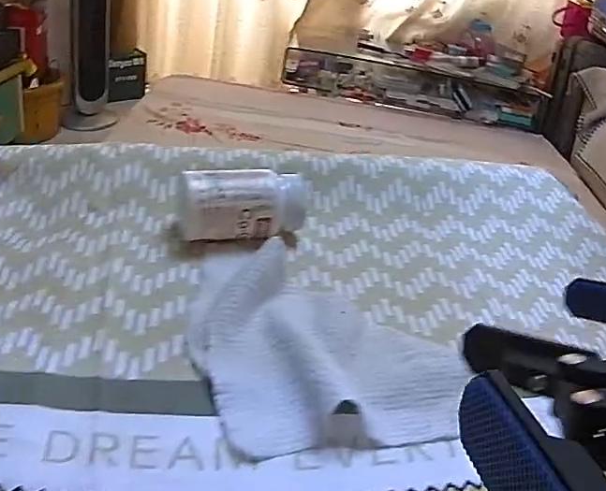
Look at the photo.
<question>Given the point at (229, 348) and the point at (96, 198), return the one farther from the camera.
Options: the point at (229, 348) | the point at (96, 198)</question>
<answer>the point at (96, 198)</answer>
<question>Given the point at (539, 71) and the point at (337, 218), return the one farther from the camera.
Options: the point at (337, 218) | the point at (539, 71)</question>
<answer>the point at (539, 71)</answer>
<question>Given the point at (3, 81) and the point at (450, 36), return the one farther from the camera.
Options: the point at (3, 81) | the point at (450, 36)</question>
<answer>the point at (450, 36)</answer>
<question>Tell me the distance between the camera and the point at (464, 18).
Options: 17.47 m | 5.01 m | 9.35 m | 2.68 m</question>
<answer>2.68 m</answer>
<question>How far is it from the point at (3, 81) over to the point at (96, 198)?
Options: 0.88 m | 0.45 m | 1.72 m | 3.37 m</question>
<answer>1.72 m</answer>
